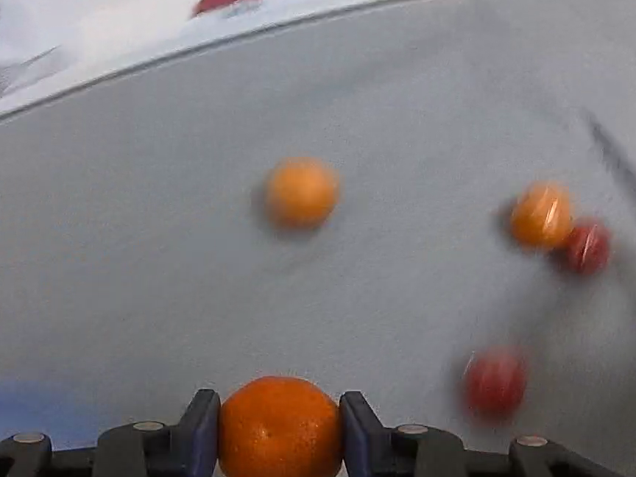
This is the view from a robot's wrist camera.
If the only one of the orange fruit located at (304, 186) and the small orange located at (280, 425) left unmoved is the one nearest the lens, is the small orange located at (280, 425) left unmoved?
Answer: Yes.
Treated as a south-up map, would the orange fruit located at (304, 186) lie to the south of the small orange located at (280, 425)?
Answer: Yes.
